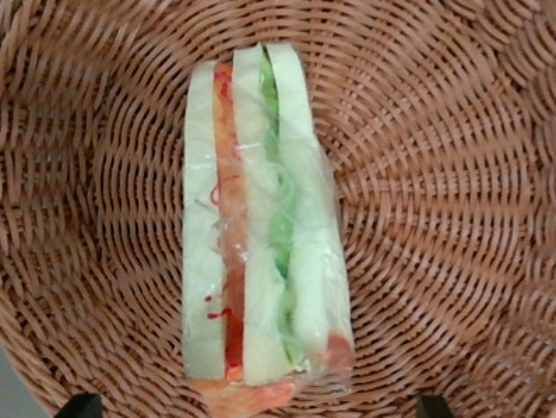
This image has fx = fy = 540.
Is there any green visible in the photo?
Yes, there is.
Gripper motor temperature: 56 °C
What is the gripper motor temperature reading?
56 °C
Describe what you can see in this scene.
A sandwich in clear plastic wrap lies inside a round, brown woven basket. It has pale bread with an orange-red layer and a green layer between the slices. Two dark tips show at the bottom edge of the view, probably the gripper's fingers.
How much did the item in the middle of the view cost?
I can't tell from the photo.
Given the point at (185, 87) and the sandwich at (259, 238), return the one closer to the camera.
The sandwich at (259, 238)
